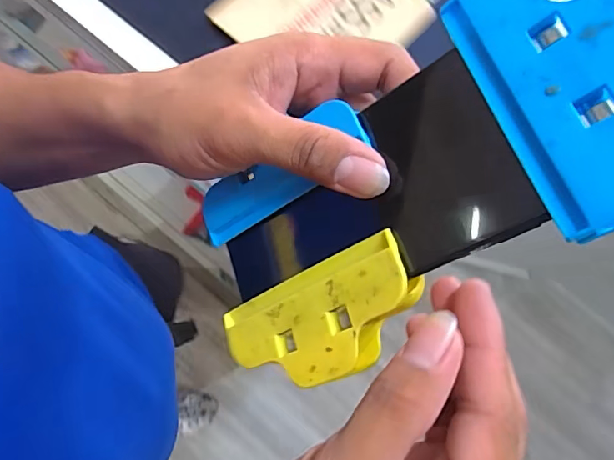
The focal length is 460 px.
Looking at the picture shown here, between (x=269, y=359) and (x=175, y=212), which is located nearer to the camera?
(x=269, y=359)

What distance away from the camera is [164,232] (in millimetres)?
1374

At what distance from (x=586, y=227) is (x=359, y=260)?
8.0 cm

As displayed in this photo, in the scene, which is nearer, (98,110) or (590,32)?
(590,32)

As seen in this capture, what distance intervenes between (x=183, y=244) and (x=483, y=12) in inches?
50.59

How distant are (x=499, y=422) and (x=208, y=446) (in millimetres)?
1231

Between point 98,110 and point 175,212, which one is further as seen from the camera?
point 175,212

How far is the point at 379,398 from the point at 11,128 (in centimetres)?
25.9

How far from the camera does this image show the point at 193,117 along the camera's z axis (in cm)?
19.4

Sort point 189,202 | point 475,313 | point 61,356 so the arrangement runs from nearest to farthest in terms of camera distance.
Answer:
1. point 475,313
2. point 61,356
3. point 189,202

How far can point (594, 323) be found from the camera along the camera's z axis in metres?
1.426

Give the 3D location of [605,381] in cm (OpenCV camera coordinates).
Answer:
(88.4, 44.9, 142.6)

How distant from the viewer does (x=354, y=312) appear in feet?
0.624

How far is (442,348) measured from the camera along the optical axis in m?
0.166

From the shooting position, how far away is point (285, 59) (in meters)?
0.199

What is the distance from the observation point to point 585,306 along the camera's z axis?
1433 millimetres

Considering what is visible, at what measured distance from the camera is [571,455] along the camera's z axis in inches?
53.84

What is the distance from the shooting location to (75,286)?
10.35 inches

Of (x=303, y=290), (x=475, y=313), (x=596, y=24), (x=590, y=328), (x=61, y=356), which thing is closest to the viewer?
(x=596, y=24)

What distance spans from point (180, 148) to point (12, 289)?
10.2 cm

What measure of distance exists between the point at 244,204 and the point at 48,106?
13.1 cm

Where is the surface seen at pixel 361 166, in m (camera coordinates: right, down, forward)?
(0.022, -0.026, 0.187)

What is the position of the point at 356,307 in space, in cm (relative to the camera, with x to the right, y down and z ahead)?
(2.0, 3.2, 19.0)
